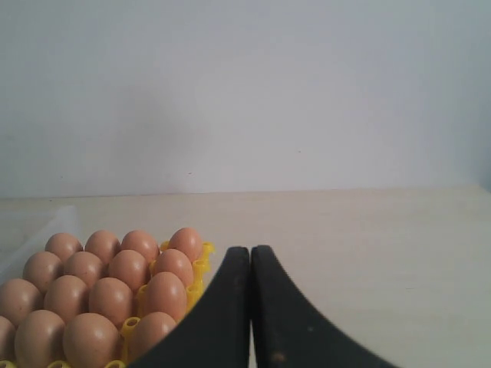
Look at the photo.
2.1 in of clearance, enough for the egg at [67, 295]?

Yep

